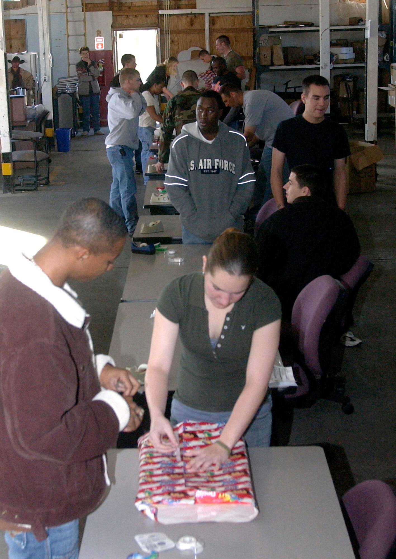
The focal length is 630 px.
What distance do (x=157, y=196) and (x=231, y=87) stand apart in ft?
6.91

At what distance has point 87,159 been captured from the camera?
1257cm

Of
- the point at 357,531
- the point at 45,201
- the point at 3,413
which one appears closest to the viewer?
the point at 3,413

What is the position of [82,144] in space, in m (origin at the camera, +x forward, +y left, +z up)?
(14.57, 2.67, 3.12)

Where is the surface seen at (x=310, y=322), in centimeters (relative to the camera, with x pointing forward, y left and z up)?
(295, -53, -20)

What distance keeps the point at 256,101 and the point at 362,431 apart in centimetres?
394

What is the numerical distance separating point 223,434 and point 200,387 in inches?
12.1

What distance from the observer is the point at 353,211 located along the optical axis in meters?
8.14

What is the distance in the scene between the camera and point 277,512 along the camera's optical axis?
173 cm

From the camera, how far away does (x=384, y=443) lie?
3322 millimetres

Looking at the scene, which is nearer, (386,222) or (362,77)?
(386,222)

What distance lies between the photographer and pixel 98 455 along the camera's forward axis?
58.7 inches

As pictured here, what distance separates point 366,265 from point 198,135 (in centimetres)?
129

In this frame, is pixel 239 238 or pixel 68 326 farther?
pixel 239 238

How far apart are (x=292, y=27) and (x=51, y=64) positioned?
601 cm

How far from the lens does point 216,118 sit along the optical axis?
380 cm

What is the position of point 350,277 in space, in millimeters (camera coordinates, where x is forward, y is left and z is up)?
(3623, -877, 14)

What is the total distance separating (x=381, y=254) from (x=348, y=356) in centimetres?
244

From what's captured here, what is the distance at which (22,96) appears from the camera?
11.4 metres

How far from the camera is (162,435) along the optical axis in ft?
6.15

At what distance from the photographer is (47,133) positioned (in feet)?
44.1

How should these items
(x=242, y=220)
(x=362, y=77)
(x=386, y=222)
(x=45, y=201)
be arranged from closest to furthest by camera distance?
(x=242, y=220), (x=386, y=222), (x=45, y=201), (x=362, y=77)

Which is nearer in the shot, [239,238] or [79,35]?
[239,238]
